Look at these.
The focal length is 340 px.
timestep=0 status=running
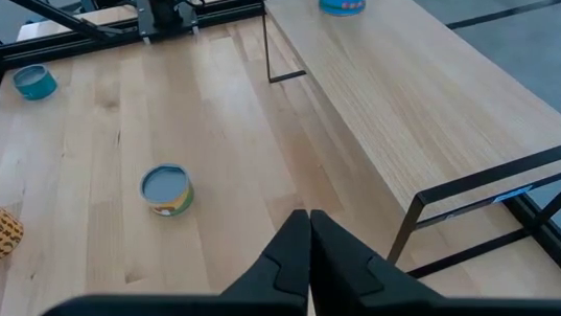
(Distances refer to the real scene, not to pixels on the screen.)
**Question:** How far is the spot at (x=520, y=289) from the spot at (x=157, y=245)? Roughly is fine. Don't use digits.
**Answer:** Forty-three centimetres

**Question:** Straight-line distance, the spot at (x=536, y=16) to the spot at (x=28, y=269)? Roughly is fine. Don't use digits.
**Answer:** Three hundred eighteen centimetres

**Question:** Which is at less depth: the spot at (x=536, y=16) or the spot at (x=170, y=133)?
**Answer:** The spot at (x=170, y=133)

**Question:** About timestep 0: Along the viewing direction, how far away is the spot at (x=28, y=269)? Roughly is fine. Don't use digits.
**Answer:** Forty-one centimetres

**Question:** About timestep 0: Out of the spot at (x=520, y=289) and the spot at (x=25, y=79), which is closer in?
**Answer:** The spot at (x=520, y=289)

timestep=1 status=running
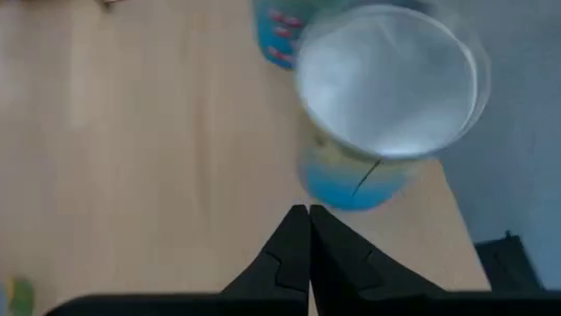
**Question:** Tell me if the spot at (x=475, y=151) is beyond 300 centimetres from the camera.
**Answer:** Nope

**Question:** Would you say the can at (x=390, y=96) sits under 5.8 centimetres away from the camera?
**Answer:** Nope

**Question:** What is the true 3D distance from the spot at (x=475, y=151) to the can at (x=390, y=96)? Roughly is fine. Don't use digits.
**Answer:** One hundred twenty-six centimetres

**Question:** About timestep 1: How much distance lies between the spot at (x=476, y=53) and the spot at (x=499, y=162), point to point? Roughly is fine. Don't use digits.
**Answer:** One hundred twenty-seven centimetres

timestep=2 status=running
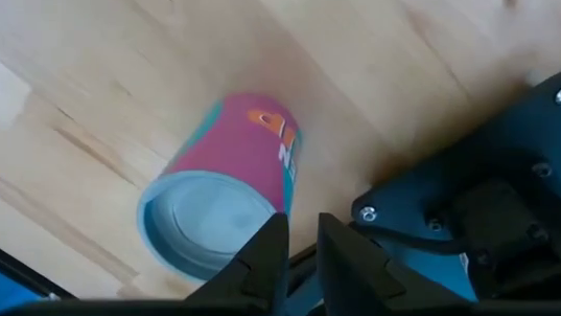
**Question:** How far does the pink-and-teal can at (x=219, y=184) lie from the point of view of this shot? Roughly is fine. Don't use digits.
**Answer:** Thirteen centimetres

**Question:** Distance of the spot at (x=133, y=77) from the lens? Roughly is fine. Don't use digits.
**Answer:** Twenty centimetres

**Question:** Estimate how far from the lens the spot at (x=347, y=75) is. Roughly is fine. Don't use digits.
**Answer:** Eighteen centimetres

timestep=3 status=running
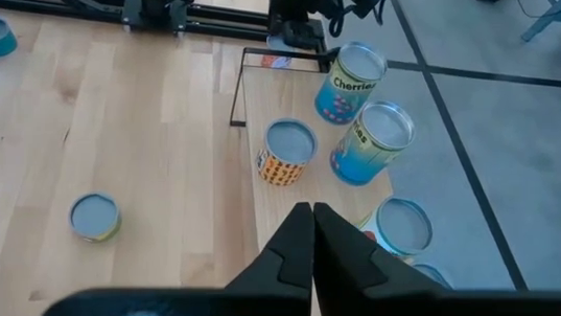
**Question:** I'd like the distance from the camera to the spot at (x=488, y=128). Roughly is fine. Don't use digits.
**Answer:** Two hundred eighteen centimetres

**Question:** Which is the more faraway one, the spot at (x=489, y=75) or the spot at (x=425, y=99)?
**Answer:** The spot at (x=489, y=75)

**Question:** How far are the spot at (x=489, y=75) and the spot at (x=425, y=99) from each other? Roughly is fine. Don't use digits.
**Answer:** Seventy-three centimetres

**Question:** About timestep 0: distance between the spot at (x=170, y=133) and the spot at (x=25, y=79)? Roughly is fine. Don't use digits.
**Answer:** Thirty-two centimetres

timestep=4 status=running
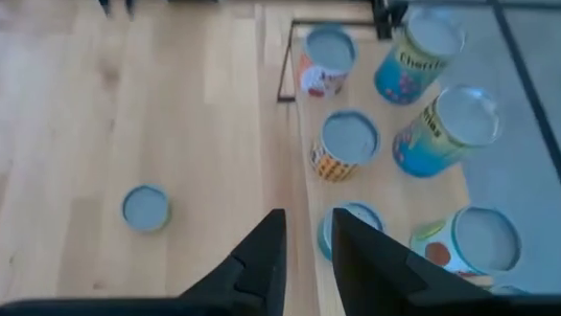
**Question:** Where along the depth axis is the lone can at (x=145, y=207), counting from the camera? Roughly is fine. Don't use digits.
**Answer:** Forty-seven centimetres

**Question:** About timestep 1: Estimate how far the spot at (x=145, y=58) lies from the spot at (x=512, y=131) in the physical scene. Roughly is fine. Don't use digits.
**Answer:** One hundred thirty-five centimetres

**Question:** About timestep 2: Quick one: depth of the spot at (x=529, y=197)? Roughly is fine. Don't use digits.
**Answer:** Fifteen centimetres

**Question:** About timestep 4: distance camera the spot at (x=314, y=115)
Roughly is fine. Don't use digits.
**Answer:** Forty-two centimetres

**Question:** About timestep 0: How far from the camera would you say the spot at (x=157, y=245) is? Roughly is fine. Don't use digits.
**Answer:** Forty-two centimetres

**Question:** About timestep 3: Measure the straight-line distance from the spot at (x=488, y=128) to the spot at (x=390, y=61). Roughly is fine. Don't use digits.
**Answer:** Seventy-six centimetres

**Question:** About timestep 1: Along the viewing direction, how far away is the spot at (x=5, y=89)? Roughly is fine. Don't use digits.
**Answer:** Forty-three centimetres

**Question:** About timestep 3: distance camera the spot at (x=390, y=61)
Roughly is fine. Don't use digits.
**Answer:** Two hundred twenty-eight centimetres

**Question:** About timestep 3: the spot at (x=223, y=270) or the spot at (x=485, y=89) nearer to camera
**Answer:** The spot at (x=223, y=270)

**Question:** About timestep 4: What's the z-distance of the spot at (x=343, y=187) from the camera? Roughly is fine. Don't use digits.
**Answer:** Thirty-nine centimetres

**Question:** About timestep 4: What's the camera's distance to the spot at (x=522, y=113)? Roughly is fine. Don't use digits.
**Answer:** One hundred seventy-three centimetres

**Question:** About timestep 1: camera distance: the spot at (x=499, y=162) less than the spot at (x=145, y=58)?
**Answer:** Nope

